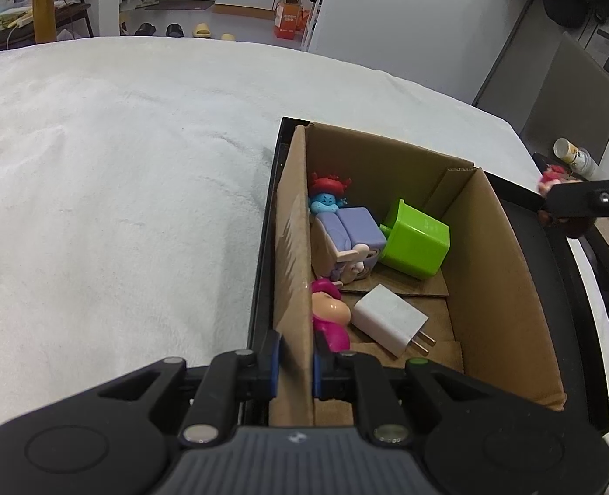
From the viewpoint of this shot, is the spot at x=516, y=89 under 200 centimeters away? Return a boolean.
True
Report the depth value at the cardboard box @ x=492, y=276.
21.9 centimeters.
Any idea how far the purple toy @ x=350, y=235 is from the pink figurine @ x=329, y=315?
6.0 centimeters.
